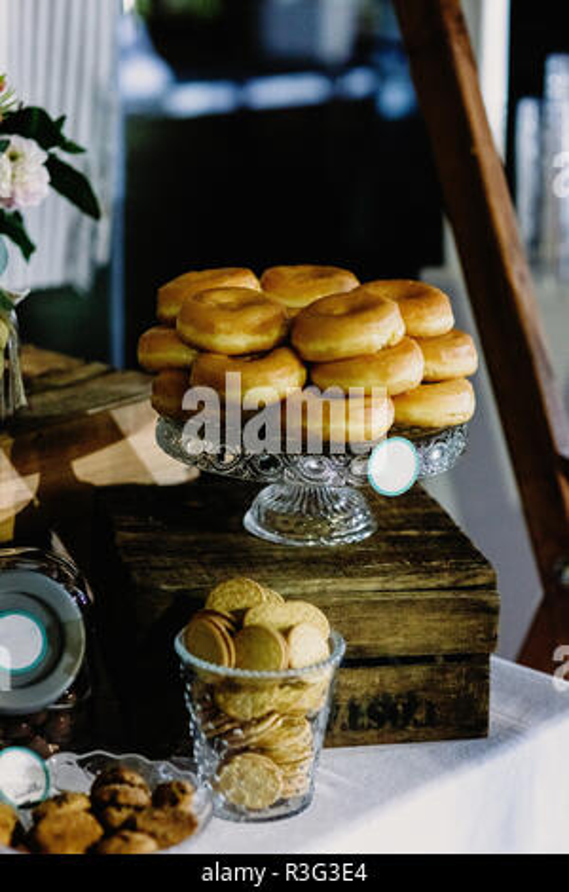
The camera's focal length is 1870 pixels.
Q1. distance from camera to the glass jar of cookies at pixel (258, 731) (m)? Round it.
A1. 1.3 m

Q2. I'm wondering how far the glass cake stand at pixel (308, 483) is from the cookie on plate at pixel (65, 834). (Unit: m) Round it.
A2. 0.4 m

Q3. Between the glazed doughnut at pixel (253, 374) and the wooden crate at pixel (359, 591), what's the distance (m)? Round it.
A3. 0.2 m

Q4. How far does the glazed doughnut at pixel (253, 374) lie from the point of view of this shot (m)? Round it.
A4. 1.5 m

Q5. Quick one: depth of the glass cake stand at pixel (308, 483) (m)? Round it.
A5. 1.6 m

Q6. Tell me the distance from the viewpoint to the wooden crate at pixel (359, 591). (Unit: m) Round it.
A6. 1.5 m

